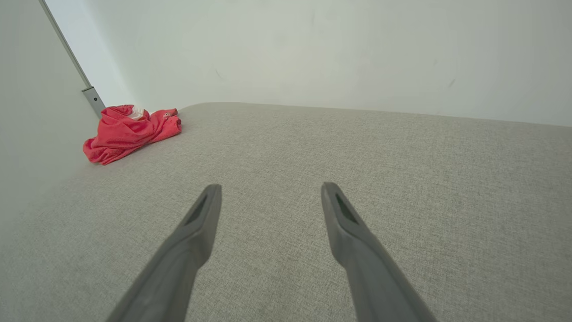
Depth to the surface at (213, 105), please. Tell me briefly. In camera coordinates, the surface at (213, 105) has a depth of 0.581m.
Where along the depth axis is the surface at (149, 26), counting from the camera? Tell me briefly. The surface at (149, 26) sits 0.805m from the camera.
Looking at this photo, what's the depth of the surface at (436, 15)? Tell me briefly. The surface at (436, 15) has a depth from the camera of 0.439m.
